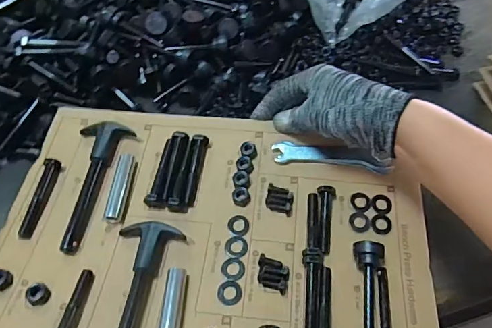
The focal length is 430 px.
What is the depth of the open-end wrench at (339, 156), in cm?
42.9
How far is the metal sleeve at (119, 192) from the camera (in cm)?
40.5
